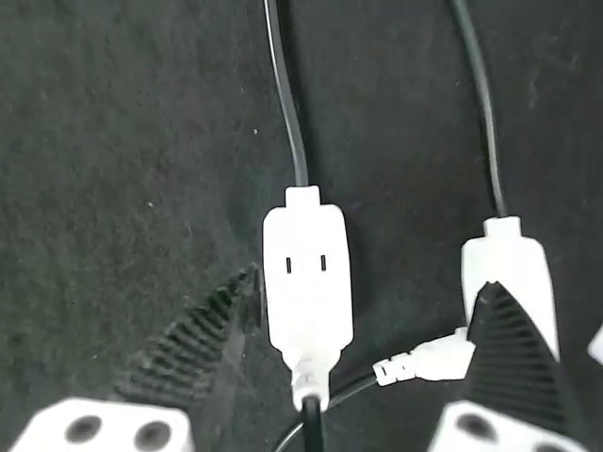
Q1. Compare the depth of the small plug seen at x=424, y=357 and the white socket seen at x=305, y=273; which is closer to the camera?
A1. Pretty sure it's the white socket.

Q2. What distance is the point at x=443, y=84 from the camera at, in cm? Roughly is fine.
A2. The depth is 15 cm.

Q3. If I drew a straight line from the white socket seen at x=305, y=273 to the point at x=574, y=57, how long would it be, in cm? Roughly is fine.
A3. It's about 12 cm.

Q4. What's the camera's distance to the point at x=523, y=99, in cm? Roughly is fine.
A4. It's roughly 15 cm from the lens.

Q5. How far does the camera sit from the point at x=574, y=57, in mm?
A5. Around 152 mm.

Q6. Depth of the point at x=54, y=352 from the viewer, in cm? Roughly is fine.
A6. Depth: 17 cm.

